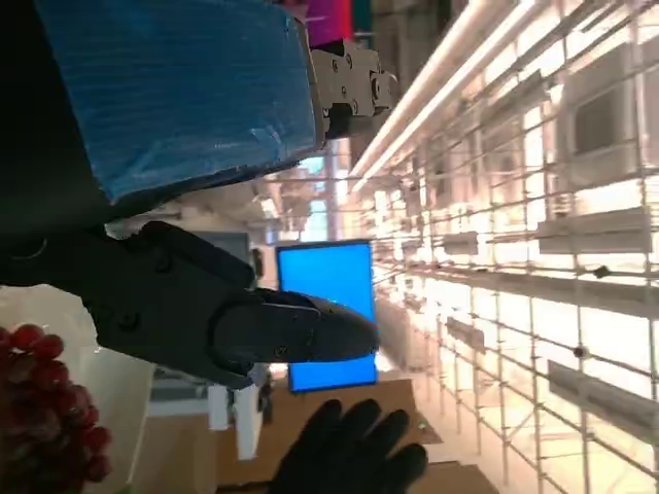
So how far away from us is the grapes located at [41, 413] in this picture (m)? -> 0.234 m
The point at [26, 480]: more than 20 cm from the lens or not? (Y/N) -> Y
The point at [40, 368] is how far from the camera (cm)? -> 23.7 cm
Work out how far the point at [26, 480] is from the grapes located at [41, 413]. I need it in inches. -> 2.0 in
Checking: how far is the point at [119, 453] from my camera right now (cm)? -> 32.0 cm
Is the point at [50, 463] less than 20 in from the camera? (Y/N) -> Y
